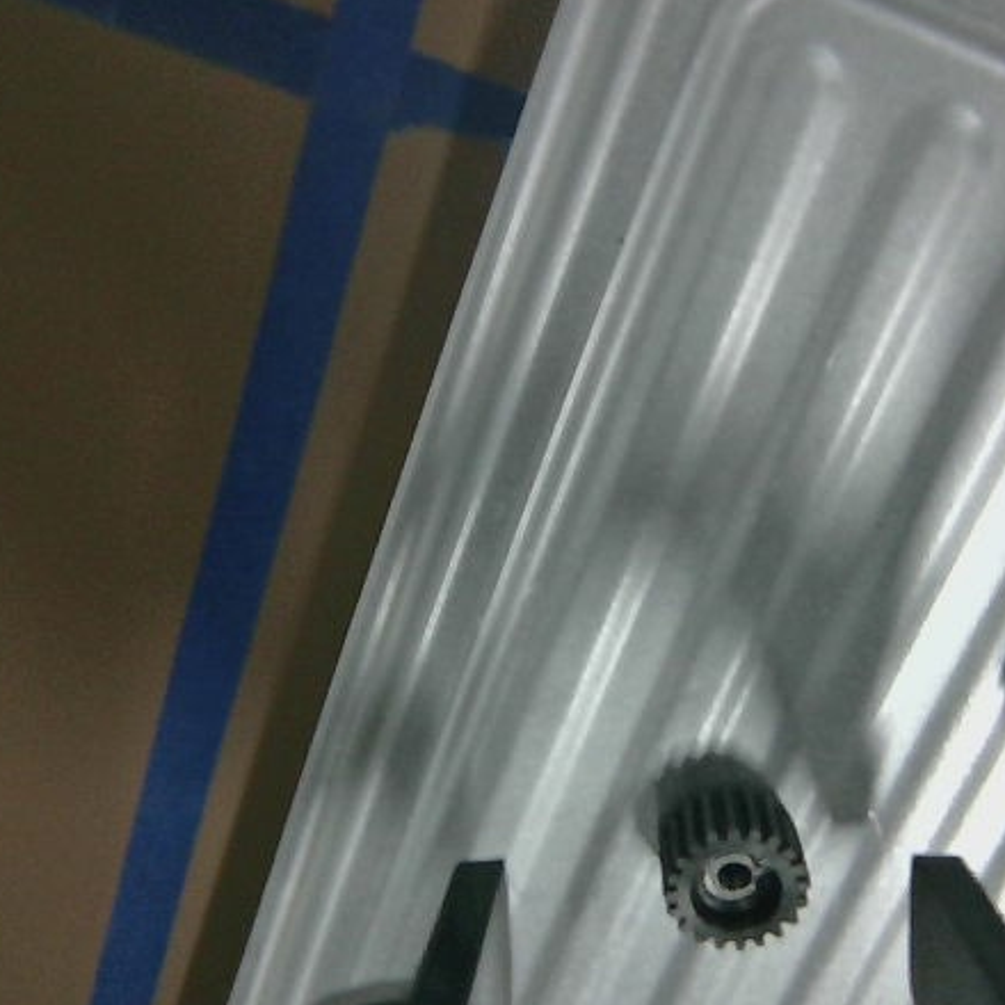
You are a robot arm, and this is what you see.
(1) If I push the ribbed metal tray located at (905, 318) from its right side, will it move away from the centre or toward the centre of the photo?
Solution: toward the centre
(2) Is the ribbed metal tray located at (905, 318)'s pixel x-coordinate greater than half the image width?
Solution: yes
